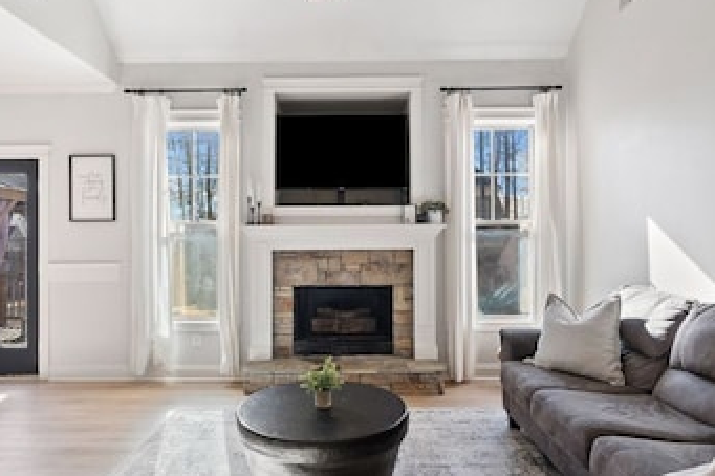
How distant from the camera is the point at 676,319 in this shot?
3.09 meters

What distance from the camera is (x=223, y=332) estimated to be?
4.91 m

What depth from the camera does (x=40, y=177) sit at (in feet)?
16.7

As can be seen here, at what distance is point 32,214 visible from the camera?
16.7 ft

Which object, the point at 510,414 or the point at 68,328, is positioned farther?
the point at 68,328

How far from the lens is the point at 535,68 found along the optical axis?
206 inches

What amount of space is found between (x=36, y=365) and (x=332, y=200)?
3155 millimetres

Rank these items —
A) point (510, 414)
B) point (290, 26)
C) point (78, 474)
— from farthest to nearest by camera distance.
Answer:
1. point (290, 26)
2. point (510, 414)
3. point (78, 474)

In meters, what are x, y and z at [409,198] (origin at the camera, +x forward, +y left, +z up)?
(5.10, -0.48, 0.35)

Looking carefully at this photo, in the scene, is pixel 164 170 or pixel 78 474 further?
pixel 164 170

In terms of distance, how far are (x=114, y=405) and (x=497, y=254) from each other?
358cm

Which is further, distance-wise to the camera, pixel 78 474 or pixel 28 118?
pixel 28 118

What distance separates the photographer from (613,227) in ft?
14.6

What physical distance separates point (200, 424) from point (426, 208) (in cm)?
265

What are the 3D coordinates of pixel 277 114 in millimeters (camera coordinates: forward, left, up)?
(5234, 759, 1153)

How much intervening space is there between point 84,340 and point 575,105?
5002 mm

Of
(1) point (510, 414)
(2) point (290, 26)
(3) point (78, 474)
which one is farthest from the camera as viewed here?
(2) point (290, 26)

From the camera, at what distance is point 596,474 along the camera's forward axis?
7.23ft

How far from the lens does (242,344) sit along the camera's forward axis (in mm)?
4959

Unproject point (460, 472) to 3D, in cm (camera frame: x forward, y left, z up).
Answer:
(293, -56, -129)

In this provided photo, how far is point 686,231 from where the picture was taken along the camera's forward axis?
3482 millimetres

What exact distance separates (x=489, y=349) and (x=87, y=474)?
3.46 meters

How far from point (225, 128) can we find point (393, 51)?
5.55 ft
